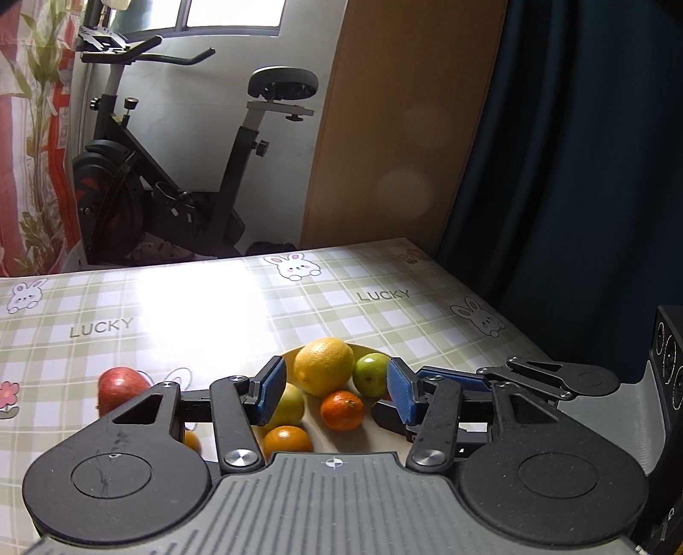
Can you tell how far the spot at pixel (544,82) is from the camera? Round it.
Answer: roughly 15 inches
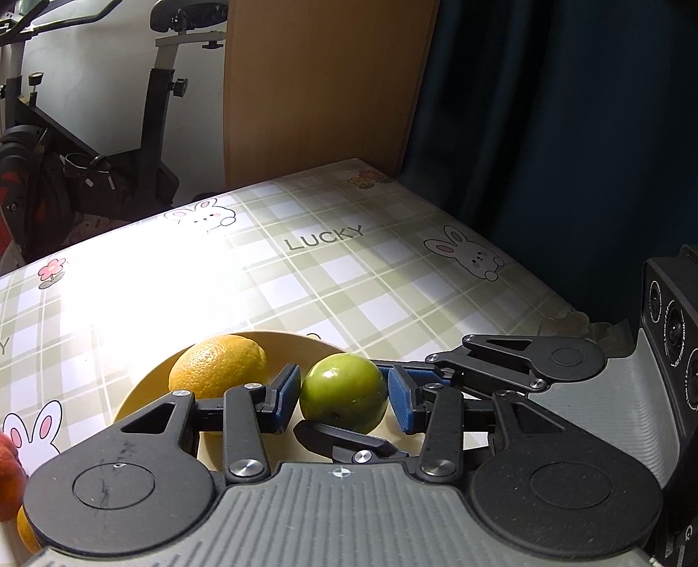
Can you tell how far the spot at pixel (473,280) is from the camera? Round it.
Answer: roughly 12 inches
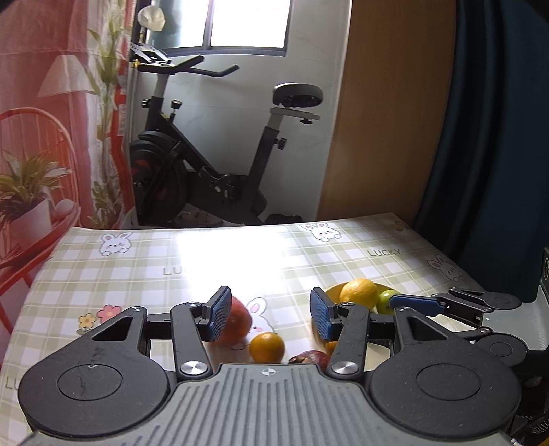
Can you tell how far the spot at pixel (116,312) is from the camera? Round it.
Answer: roughly 12 inches
